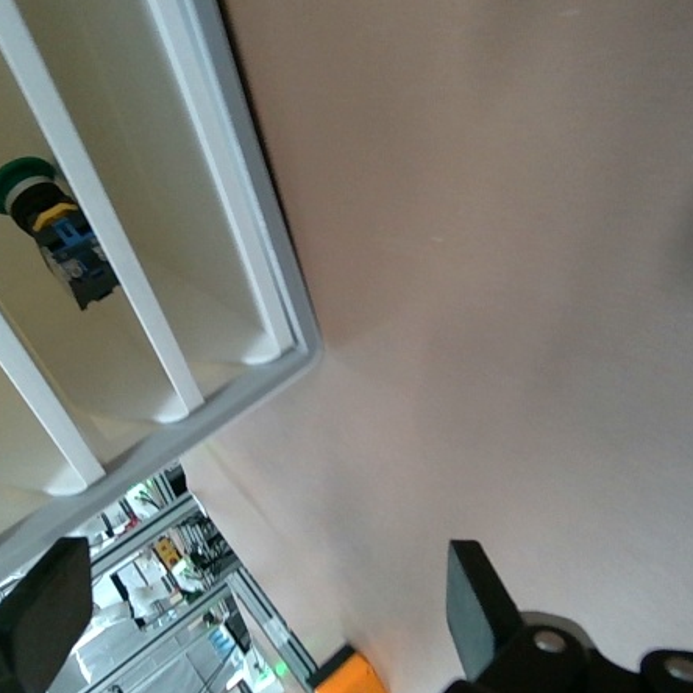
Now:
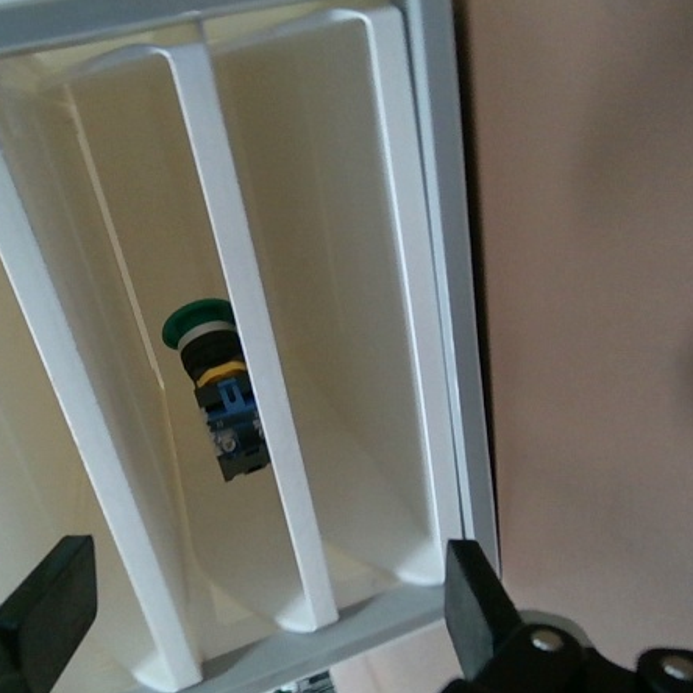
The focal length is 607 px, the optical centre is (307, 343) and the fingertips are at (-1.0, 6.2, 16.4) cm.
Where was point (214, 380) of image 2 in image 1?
[48, 222]
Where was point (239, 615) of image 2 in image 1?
[122, 429]
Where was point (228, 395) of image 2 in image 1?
[64, 232]
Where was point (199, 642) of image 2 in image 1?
[96, 452]
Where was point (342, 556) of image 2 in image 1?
[197, 363]
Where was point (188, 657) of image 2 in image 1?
[92, 460]
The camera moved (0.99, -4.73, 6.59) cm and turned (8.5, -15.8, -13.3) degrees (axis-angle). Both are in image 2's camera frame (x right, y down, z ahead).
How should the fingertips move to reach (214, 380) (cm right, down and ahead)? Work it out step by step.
In image 1: (48, 222)
Lens distortion: small
With the camera's turn undone = (48, 222) rotated by (-8.5, 15.8, 13.3) degrees = (253, 286)
Disparity in y = 286 - 380 = -94 px
Pixels from centre = 286 - 343 = -57 px
Depth = (focal length × move down - pixels from centre × move ahead) / disparity = (607 × (-4.73) - (-57) × 6.59) / (-94) = (-2871.11 - (-375.63)) / (-94) = -2495.48 / (-94) = 26.5 cm
Right of the camera = (x - centre x) × depth / focal length = (214 - 307) × 26.5 / 607 = -4.1 cm
Down from the camera = (y - centre y) × depth / focal length = (380 - 343) × 26.5 / 607 = 1.6 cm
From the fingertips = (right, down, depth) - fingertips = (-4.1, 1.6, 26.5) - (-1.0, 6.2, 16.4) = (-3.1, -4.6, 10.1) cm
Between the fingers? no
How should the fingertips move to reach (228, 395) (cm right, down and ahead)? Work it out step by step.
In image 1: (64, 232)
Lens distortion: small
With the camera's turn undone = (64, 232) rotated by (-8.5, 15.8, 13.3) degrees = (264, 297)
Disparity in y = 297 - 395 = -98 px
Pixels from centre = 297 - 343 = -46 px
Depth = (focal length × move down - pixels from centre × move ahead) / disparity = (607 × (-4.73) - (-46) × 6.59) / (-98) = (-2871.11 - (-303.14)) / (-98) = -2567.97 / (-98) = 26.2 cm
Right of the camera = (x - centre x) × depth / focal length = (228 - 307) × 26.2 / 607 = -3.4 cm
Down from the camera = (y - centre y) × depth / focal length = (395 - 343) × 26.2 / 607 = 2.2 cm
From the fingertips = (right, down, depth) - fingertips = (-3.4, 2.2, 26.2) - (-1.0, 6.2, 16.4) = (-2.4, -4.0, 9.8) cm
Between the fingers? no
